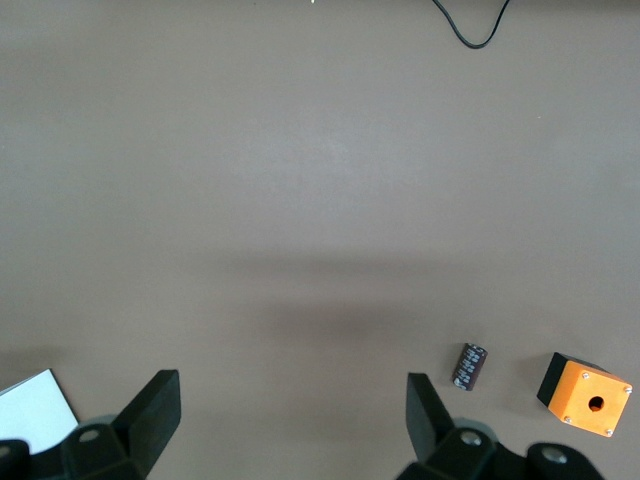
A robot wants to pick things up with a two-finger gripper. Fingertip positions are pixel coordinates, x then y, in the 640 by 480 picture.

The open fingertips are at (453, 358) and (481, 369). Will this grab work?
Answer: Yes

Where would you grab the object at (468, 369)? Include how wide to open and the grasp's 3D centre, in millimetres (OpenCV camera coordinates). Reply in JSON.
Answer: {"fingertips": [[452, 357], [482, 370]], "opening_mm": 50, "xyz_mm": [214, 182, 570]}

